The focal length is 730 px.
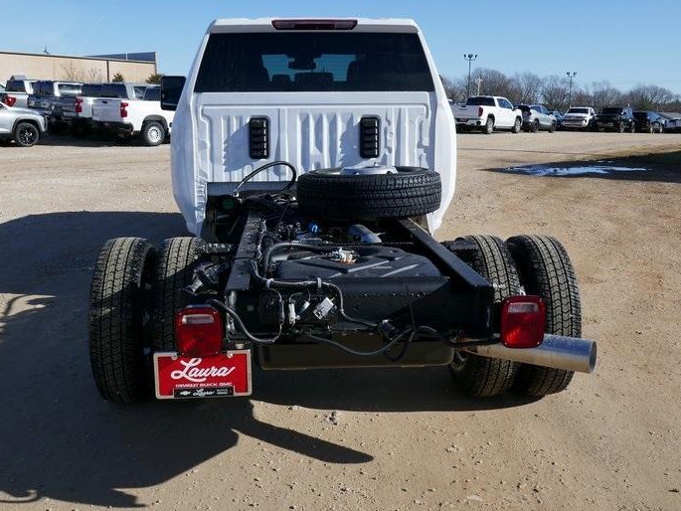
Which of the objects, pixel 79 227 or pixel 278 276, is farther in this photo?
pixel 79 227

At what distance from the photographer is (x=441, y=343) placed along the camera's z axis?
10.9 ft

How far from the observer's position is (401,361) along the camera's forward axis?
3309 millimetres

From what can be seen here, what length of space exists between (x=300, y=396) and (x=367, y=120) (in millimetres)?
2201

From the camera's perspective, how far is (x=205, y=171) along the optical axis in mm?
5334

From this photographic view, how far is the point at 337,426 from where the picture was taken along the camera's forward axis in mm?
3914

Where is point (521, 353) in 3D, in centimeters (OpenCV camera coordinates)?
(77, 41, 316)

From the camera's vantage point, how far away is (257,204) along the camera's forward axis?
5.09 meters

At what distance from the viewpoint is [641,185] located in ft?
48.0

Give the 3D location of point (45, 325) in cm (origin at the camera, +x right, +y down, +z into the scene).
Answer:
(-221, 52, 543)

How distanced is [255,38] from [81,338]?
2.56 m

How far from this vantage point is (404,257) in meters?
3.71

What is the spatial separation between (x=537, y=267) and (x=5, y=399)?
3.07m

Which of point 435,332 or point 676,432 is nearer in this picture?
point 435,332

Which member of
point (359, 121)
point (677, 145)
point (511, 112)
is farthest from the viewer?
point (511, 112)

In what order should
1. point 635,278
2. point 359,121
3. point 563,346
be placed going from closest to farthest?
point 563,346, point 359,121, point 635,278

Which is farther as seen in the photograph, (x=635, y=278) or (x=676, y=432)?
(x=635, y=278)

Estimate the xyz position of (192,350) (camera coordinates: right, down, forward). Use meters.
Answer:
(-0.61, 0.39, 3.03)

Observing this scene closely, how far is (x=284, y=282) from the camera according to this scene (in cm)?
314

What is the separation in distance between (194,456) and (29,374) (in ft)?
5.08

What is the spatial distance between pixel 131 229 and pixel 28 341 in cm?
402

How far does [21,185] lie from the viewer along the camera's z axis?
12.7 metres

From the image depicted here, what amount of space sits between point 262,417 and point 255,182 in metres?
1.99
